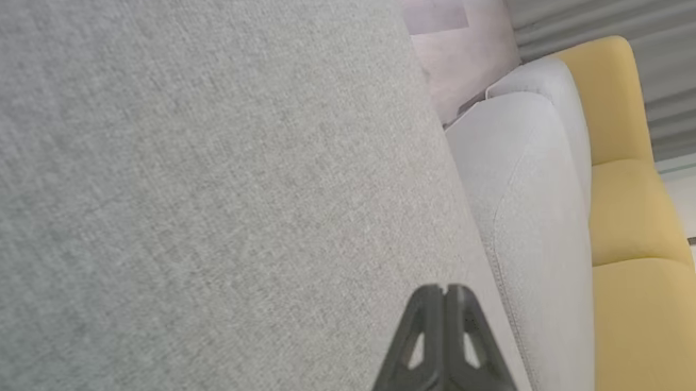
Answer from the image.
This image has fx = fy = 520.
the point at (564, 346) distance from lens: 0.7 meters
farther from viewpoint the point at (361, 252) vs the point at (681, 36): the point at (681, 36)
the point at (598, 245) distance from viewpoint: 1.7 meters
